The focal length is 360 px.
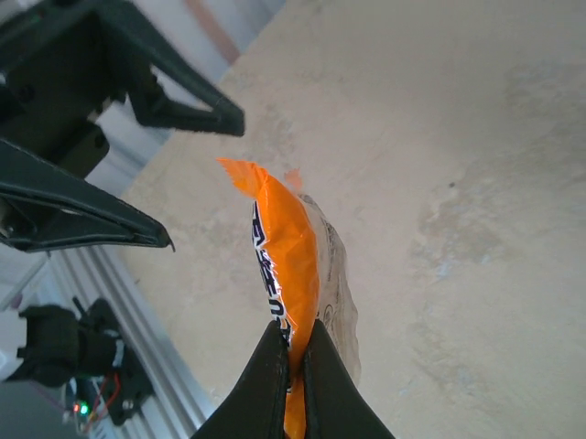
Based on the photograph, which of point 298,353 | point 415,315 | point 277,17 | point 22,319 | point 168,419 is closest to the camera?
point 298,353

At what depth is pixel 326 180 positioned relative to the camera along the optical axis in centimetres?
50.0

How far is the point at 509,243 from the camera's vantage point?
37.1cm

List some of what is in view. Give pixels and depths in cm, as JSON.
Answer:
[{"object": "packet", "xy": [286, 265], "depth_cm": 7.9}]

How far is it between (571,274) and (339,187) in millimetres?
267

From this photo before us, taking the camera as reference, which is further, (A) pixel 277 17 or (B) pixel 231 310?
(A) pixel 277 17

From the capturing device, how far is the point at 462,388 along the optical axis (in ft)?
1.119

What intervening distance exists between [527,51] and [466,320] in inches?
13.48

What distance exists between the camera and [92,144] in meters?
0.190

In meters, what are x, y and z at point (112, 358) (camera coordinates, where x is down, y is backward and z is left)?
(0.203, -0.513, 0.256)

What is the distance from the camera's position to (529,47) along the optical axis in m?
0.446

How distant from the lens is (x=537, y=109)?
0.412 m

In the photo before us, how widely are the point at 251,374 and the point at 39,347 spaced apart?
1.596 ft

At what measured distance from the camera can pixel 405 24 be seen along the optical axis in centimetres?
54.9

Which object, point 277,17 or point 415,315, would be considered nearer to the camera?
point 415,315

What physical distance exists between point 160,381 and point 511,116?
56.3 centimetres

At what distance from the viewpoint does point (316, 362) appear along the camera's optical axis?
6.9 cm

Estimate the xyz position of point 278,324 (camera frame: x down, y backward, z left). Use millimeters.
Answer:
(24, -80, 3)
